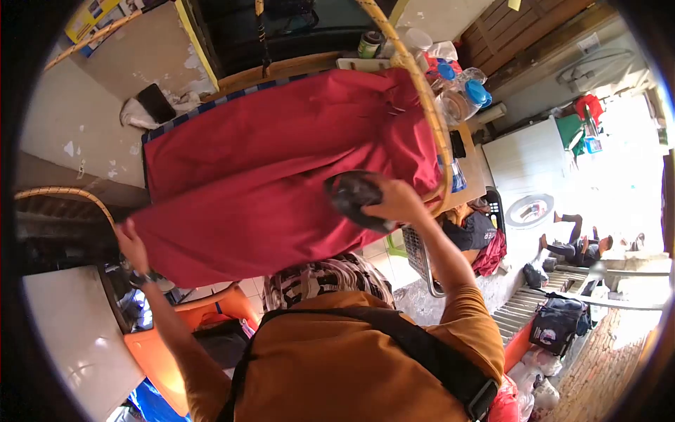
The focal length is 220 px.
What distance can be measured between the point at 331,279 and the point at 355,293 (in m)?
0.071

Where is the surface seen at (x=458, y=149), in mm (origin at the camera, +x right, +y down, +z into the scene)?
(407, -197, 698)

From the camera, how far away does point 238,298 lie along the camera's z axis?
2.560 feet

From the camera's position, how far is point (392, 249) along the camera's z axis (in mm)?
1347

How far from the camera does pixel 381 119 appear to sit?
0.606m

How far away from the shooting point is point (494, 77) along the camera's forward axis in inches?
42.62

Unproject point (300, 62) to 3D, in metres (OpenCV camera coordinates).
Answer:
(-0.152, -0.461, 0.588)

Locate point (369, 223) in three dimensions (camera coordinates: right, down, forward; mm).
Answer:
(56, 48, 526)

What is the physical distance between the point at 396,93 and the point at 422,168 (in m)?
0.257

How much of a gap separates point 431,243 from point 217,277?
58.3cm

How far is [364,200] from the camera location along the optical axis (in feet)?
1.307

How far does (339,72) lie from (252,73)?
29.5 centimetres

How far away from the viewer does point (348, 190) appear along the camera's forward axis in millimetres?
396

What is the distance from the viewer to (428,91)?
0.353m

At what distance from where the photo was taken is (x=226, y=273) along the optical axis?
0.541 metres

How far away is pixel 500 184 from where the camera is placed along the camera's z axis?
4.889 feet
